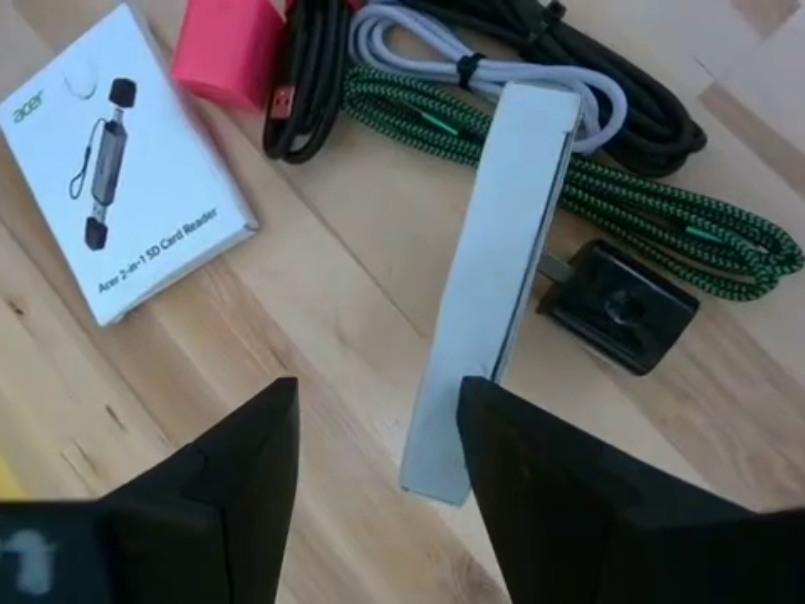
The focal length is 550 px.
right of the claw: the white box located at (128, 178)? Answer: No
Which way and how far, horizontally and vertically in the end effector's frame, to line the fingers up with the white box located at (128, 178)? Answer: You'd move 10.2 cm left and 2.7 cm up.
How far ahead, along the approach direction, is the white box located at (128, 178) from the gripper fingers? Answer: 14.8 cm or so.
